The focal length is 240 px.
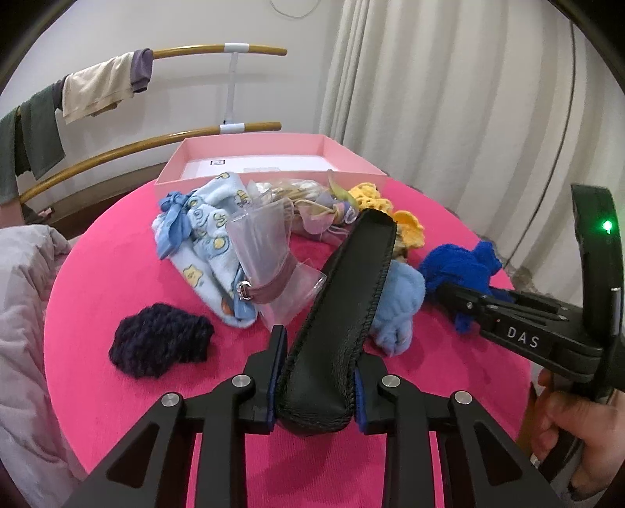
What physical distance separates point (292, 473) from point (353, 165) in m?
0.415

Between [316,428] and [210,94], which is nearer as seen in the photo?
[316,428]

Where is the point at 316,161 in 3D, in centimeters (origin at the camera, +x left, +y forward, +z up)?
(-1.1, 44.9, 22.1)

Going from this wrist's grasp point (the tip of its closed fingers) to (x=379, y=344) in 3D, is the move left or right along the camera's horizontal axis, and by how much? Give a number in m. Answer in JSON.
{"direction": "right", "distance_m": 0.051}

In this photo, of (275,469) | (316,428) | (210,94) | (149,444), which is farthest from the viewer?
(210,94)

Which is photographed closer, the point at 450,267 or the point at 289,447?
the point at 289,447

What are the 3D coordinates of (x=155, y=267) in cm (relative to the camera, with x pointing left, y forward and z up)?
(14.6, 19.4, 0.4)

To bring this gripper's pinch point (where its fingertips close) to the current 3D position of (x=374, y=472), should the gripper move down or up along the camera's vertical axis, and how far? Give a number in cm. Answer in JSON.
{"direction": "down", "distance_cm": 9.0}

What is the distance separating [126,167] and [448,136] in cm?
190.3

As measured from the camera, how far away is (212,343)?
0.164 m

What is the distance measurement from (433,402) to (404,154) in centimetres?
144.3

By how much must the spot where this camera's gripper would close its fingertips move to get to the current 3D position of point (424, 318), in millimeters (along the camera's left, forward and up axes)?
(-109, 82, -9)

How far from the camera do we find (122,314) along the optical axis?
15.2cm

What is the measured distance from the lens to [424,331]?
20.1 centimetres

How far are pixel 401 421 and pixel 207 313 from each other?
0.163 metres

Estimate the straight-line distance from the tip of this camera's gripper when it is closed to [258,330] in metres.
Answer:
0.062

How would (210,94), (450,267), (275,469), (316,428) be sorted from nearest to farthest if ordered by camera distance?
(316,428) → (275,469) → (450,267) → (210,94)

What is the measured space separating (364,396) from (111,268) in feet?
0.804

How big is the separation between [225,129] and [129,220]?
47.65 inches

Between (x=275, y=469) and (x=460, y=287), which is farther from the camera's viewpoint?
(x=460, y=287)

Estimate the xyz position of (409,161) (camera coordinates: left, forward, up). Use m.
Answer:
(-0.563, 1.214, 0.637)

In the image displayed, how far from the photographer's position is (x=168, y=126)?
1.153m

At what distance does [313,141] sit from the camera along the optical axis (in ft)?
1.487

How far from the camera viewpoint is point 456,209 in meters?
1.064

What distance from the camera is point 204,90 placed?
3.674 feet

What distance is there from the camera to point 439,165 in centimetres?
105.6

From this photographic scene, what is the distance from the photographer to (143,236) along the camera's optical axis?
0.731 ft
